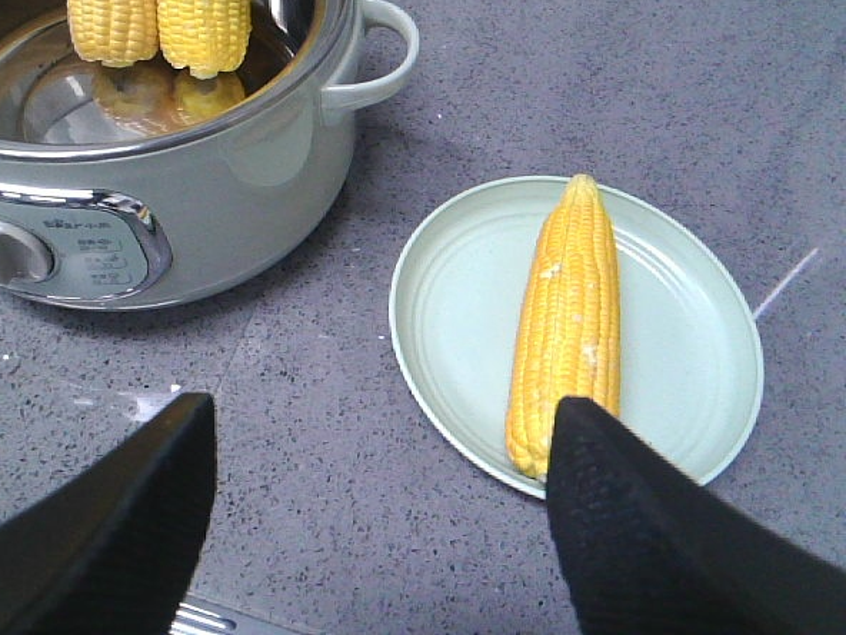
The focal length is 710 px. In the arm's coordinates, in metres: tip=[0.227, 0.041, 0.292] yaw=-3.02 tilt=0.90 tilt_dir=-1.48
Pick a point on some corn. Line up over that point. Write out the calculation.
Corn: pixel (568, 342)
Where the gripper would land: (352, 603)
Error right in the image ~ 0.099 m
Error up in the image ~ 0.112 m
Image right, in the arm's axes = (cos(yaw), sin(yaw)) = (cos(-3.02), sin(-3.02)) = (-0.993, -0.121)
Image up, in the arm's axes = (-sin(yaw), cos(yaw)) = (0.121, -0.993)
Move = error right * image right + error up * image up = 0.099 * (-0.993, -0.121) + 0.112 * (0.121, -0.993) = (-0.085, -0.123) m
Target = tip + move = (0.227, 0.041) + (-0.085, -0.123) = (0.142, -0.082) m
Length of the move = sqrt((-0.085)**2 + (-0.123)**2) = 0.150 m
Already lined up (within 0.02 m)? 0.150 >= 0.02, so no
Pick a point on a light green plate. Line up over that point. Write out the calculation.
Light green plate: pixel (692, 371)
Where the gripper would land: (352, 603)
Error right in the image ~ 0.178 m
Error up in the image ~ 0.115 m
Image right, in the arm's axes = (cos(yaw), sin(yaw)) = (cos(-3.02), sin(-3.02)) = (-0.993, -0.121)
Image up, in the arm's axes = (-sin(yaw), cos(yaw)) = (0.121, -0.993)
Move = error right * image right + error up * image up = 0.178 * (-0.993, -0.121) + 0.115 * (0.121, -0.993) = (-0.163, -0.136) m
Target = tip + move = (0.227, 0.041) + (-0.163, -0.136) = (0.064, -0.095) m
Length of the move = sqrt((-0.163)**2 + (-0.136)**2) = 0.212 m
Already lined up (within 0.02 m)? 0.212 >= 0.02, so no
